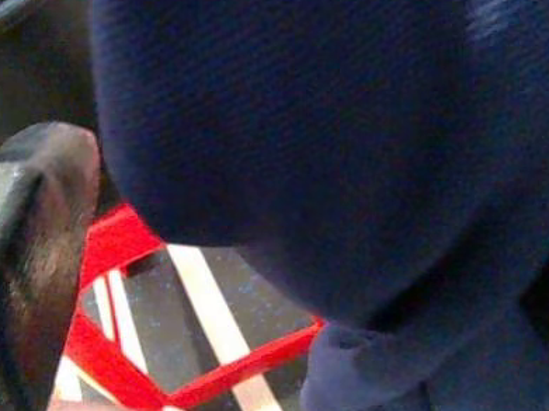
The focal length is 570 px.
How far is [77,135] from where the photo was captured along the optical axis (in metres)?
0.08

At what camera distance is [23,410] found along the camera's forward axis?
6.6 cm

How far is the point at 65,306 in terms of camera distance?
0.245ft

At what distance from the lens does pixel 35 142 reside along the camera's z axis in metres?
0.07

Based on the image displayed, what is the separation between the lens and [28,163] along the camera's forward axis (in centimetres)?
7.0

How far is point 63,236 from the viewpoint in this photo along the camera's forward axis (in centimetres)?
7.3
